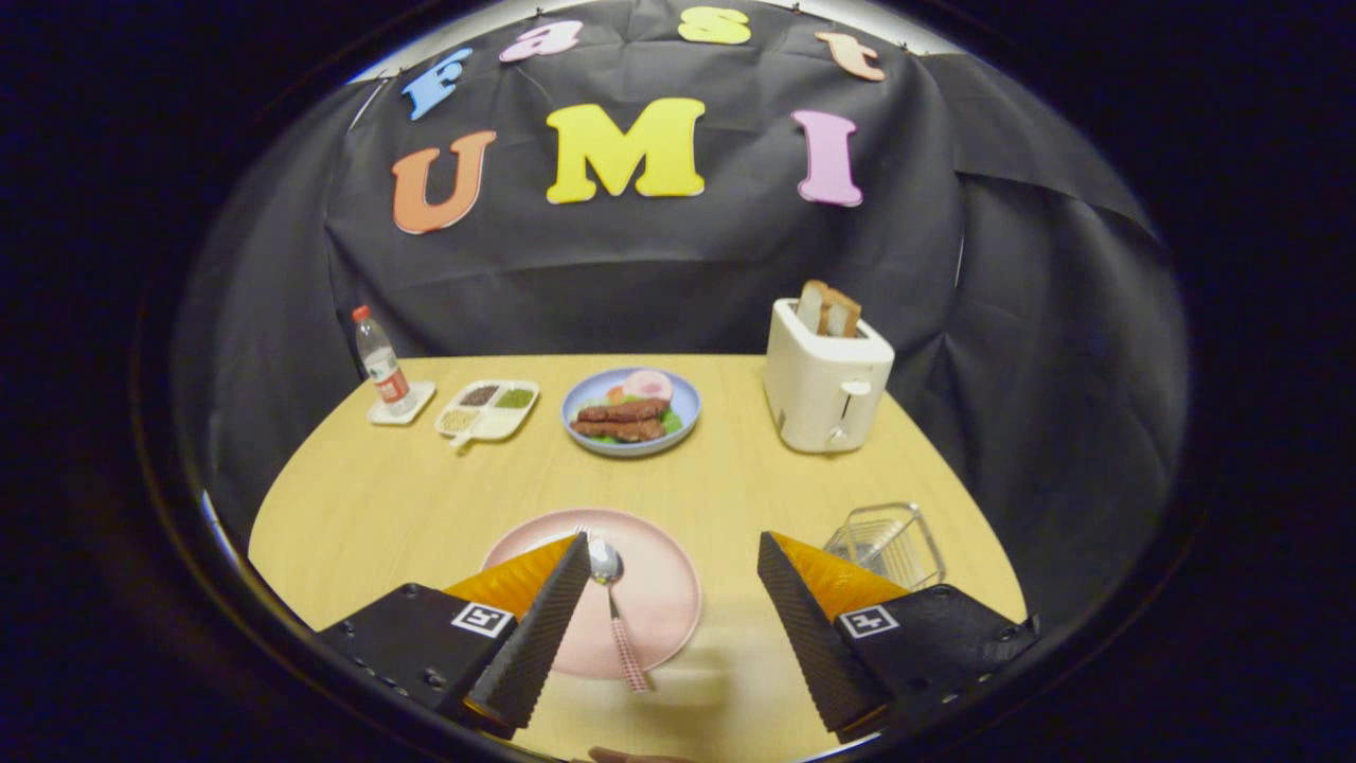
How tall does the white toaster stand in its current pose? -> 17.5 cm
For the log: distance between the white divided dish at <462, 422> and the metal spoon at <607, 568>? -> 35.3 cm
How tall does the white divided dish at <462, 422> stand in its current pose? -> 2.5 cm
